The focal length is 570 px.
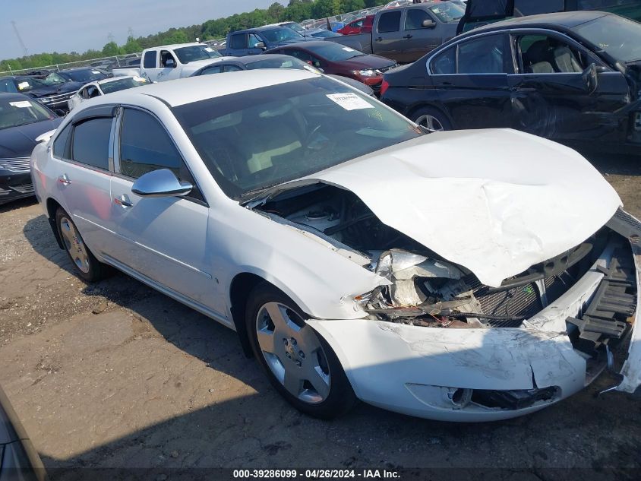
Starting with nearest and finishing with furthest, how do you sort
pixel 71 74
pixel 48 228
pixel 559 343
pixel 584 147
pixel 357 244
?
pixel 559 343 → pixel 357 244 → pixel 584 147 → pixel 48 228 → pixel 71 74

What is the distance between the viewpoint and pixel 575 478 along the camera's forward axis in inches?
96.7

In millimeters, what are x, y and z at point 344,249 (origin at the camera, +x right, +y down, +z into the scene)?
(118, 45, 2846)

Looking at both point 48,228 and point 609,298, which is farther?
point 48,228

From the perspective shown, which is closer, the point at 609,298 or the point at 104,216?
the point at 609,298

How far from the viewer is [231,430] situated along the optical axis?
311 centimetres

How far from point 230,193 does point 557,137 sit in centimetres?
409

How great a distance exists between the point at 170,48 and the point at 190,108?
46.0 ft

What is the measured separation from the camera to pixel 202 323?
431 cm

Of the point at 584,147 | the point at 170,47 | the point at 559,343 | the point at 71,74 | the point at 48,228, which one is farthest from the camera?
the point at 71,74

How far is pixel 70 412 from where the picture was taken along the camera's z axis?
11.7 ft

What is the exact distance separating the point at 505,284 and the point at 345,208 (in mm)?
1016

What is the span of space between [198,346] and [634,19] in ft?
24.0

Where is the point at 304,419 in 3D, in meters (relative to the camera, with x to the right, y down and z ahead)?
(-0.09, 0.96, 3.09)

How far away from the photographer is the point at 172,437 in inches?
125

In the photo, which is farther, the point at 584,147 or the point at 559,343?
the point at 584,147

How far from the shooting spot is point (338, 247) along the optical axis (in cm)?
286

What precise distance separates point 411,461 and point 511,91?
4741 millimetres

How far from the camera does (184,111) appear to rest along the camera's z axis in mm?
3751

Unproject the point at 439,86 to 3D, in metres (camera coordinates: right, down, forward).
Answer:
(1.43, -1.86, 6.93)

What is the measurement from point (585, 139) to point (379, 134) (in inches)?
114

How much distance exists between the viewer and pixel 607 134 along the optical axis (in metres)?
5.66

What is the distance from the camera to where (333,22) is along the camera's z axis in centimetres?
3378
